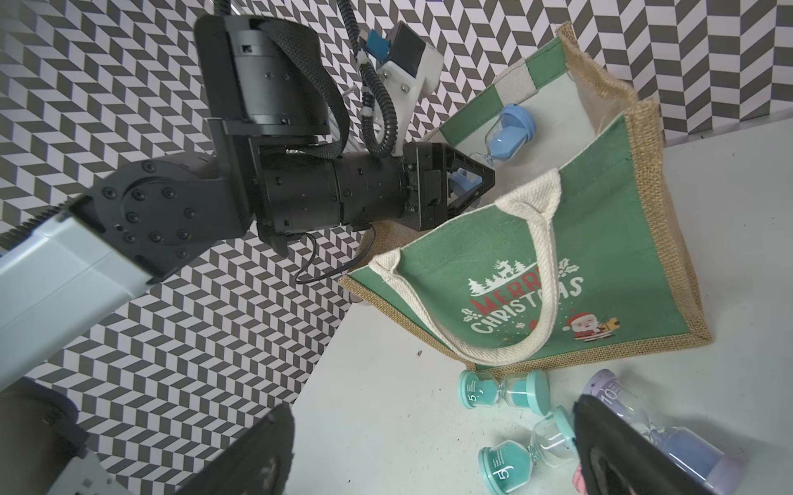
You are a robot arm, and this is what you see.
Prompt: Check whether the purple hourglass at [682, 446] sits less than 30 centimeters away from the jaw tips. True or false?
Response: true

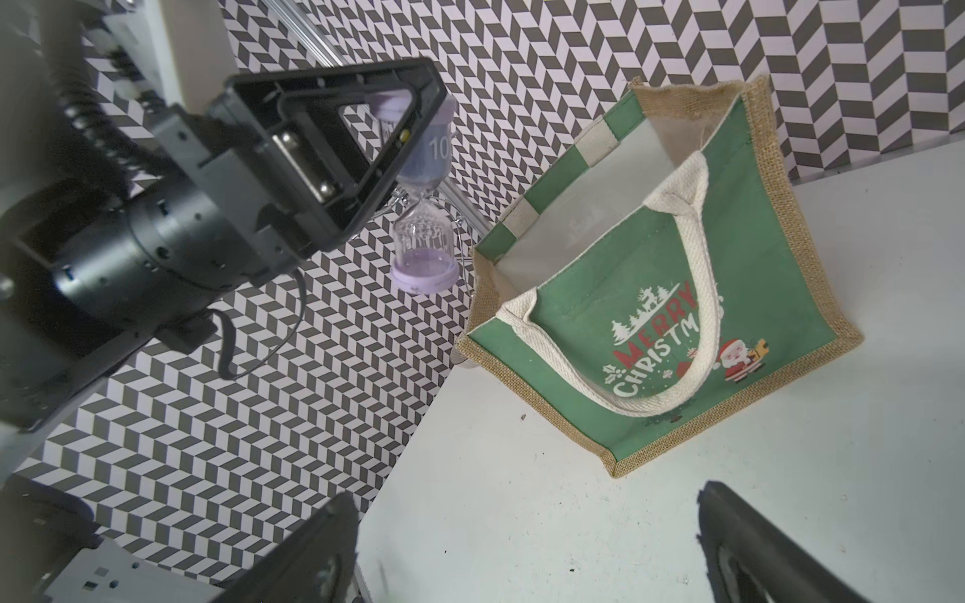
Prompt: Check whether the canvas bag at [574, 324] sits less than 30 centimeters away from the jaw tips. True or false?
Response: true

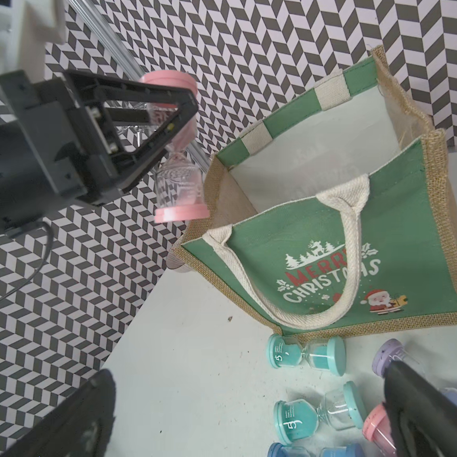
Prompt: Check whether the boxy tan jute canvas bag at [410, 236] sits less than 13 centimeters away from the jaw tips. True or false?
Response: false

